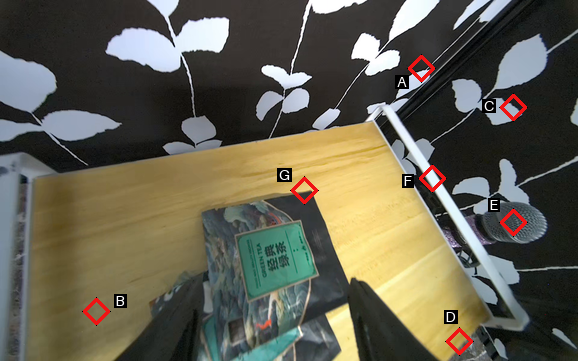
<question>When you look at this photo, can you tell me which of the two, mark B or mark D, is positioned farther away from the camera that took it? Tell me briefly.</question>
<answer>Mark D sits farther back.</answer>
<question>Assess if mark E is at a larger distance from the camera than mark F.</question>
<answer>Yep</answer>
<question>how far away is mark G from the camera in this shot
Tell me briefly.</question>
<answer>The camera is 6.7 in from mark G.</answer>
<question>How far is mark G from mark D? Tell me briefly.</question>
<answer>Roughly 6.3 in.</answer>
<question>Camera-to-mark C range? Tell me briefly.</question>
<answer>I'd estimate 18.9 in.</answer>
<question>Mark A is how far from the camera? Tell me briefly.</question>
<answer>Depth: 21.8 in.</answer>
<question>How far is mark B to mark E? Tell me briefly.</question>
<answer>About 16.5 in.</answer>
